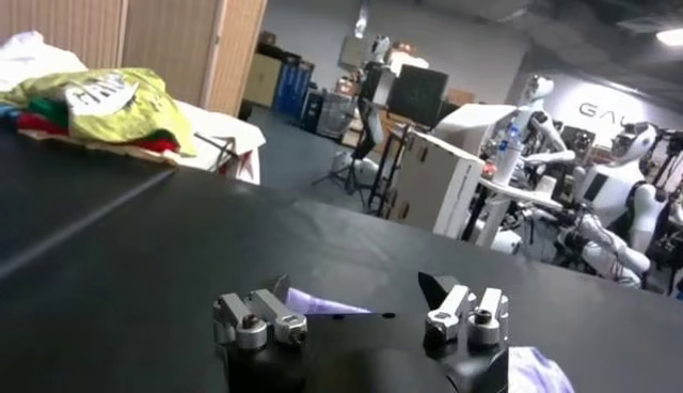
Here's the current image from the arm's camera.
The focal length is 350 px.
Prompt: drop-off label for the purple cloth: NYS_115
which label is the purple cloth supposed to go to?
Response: the purple cloth should go to NYS_115.

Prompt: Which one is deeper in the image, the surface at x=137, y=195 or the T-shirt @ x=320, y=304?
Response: The surface at x=137, y=195 is farther.

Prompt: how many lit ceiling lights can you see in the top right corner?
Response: just one

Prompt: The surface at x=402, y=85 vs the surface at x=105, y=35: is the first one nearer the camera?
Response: No

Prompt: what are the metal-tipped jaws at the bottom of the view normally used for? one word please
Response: gripping

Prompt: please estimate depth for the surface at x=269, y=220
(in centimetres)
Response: Roughly 50.9 cm from the viewpoint.

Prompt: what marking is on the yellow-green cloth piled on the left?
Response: it has a white patch with dark lettering printed on it.

